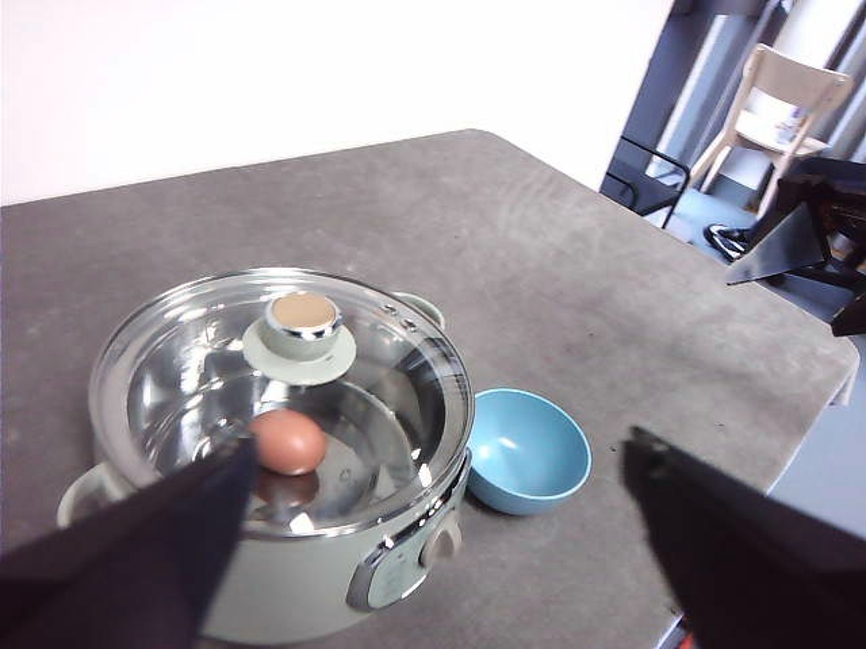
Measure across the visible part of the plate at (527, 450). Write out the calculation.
Physical size ≈ 11.1 cm
Edges: (524, 515), (537, 395)
Apparent size = √((537 − 524)² + (515 − 395)²) = 121 px
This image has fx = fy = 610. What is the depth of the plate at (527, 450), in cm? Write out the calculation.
Depth = focal length × physical size / apparent size = 610 × 11.1 / 121 = 56.0 cm
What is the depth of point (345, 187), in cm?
91.0
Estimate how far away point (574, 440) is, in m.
0.54
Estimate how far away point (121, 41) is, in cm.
70.5
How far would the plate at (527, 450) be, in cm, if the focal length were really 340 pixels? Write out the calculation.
Depth = focal length × physical size / apparent size = 340 × 11.1 / 121 = 31.2 cm
